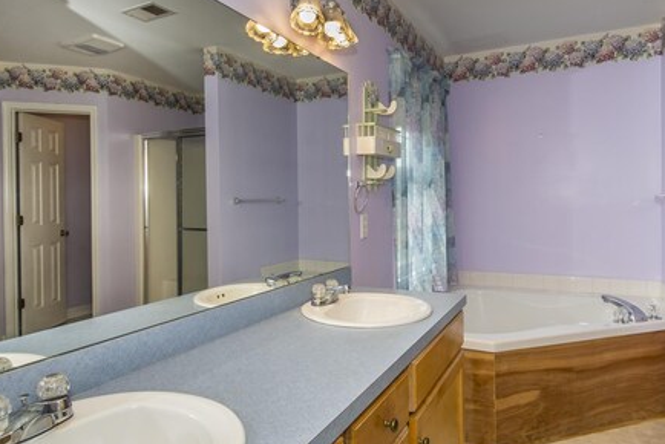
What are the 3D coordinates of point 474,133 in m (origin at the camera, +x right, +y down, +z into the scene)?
(1.12, -0.70, 3.54)

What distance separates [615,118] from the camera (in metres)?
3.08

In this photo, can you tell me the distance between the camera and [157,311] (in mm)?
1208

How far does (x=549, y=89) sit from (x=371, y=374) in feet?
9.87

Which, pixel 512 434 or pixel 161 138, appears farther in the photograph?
pixel 512 434

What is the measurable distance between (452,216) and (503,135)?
74cm

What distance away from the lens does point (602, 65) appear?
3.09 metres

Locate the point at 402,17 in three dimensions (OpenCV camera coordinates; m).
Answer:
(0.43, -1.27, 2.73)

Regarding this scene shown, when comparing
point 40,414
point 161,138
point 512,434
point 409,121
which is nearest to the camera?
point 40,414

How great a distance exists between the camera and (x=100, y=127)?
43.0 inches

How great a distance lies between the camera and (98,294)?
43.6 inches

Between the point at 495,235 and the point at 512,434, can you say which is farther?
the point at 495,235

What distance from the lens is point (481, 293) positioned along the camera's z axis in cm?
330

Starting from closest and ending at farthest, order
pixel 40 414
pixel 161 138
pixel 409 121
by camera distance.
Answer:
1. pixel 40 414
2. pixel 161 138
3. pixel 409 121

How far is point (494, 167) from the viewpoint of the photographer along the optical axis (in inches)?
137

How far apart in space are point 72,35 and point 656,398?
3.11 metres

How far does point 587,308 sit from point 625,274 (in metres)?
0.40

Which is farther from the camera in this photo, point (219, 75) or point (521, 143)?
point (521, 143)

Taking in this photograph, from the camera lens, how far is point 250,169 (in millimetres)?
1574

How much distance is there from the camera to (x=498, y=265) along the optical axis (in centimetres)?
350

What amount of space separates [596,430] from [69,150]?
2.72 metres

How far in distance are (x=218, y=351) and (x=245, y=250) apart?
43 centimetres

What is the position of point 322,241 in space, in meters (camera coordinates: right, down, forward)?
(-0.04, 0.08, 1.97)
